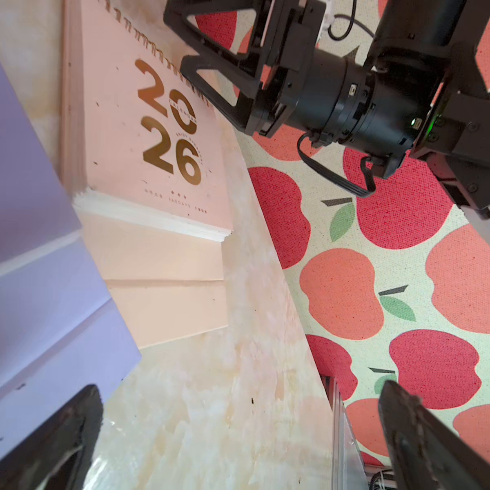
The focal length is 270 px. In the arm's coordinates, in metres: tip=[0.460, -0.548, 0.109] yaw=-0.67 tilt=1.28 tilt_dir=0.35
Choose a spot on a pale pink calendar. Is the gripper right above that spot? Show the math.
Pale pink calendar: at (120, 126)
Where the gripper would land: (82, 395)
Gap right in the picture ≈ -0.025 m (as if seen from straight overhead; perspective puts the point's pixel right of the landing spot)
Gap up in the picture ≈ 0.141 m
Picture right, in the arm's axes = (cos(yaw), sin(yaw)) = (cos(-0.67), sin(-0.67)) = (0.784, -0.621)
Picture up, in the arm's axes = (-sin(yaw), cos(yaw)) = (0.621, 0.784)
Move = gap right × picture right + gap up × picture up = -0.025 × (0.784, -0.621) + 0.141 × (0.621, 0.784) = (0.068, 0.126) m
Goal = tip + move = (0.460, -0.548) + (0.068, 0.126) = (0.528, -0.422) m
Distance to move = √(0.068² + 0.126²) = 0.143 m
Lined up (within 0.02 m)? 0.143 ≥ 0.02, so no
